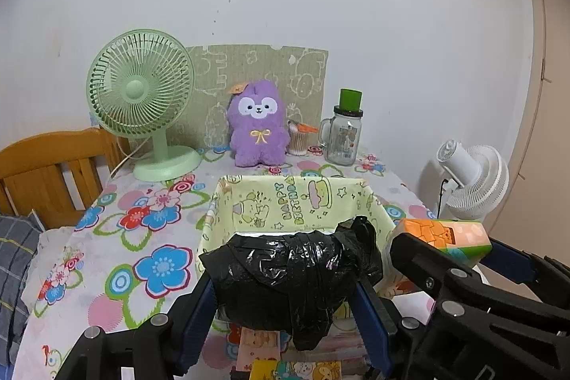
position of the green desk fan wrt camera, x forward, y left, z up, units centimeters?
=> 32.1, 24.2, 22.1
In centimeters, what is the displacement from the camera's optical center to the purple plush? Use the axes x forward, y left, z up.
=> 52.0, 5.7, 20.2
